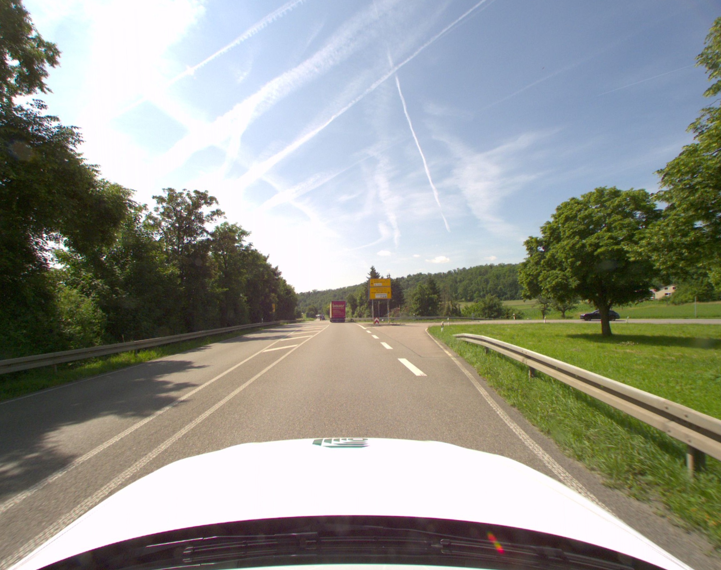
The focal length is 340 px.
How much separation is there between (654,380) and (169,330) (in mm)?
21274

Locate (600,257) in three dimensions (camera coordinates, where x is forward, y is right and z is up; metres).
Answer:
(23.64, 15.52, 1.67)

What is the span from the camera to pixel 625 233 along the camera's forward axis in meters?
22.0

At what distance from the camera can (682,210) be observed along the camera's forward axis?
11804mm

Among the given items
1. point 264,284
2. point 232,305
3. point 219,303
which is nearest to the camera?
point 219,303

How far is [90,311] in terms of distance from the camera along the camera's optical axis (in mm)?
12794

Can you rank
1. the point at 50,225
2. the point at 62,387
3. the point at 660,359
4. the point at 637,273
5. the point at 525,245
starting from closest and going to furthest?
the point at 62,387 < the point at 50,225 < the point at 660,359 < the point at 637,273 < the point at 525,245

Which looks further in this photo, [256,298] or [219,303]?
[256,298]

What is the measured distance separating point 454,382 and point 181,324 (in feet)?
66.5

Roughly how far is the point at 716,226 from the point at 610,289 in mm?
12997

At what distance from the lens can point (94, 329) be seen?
12.9m

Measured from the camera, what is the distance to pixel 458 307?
3096 inches

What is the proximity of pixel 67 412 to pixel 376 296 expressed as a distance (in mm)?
38637

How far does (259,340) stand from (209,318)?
840cm

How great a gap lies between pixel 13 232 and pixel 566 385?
13.0m

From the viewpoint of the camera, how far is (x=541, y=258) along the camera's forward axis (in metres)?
26.9

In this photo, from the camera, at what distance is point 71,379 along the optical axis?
852 cm

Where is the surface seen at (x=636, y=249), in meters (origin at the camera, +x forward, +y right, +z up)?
(13.58, 10.17, 1.24)

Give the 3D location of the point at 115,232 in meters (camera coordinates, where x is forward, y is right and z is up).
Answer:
(14.00, -10.57, 2.20)

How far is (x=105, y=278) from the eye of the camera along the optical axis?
17.7 m

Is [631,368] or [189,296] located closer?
[631,368]

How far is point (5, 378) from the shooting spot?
732cm

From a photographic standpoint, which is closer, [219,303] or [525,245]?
[525,245]
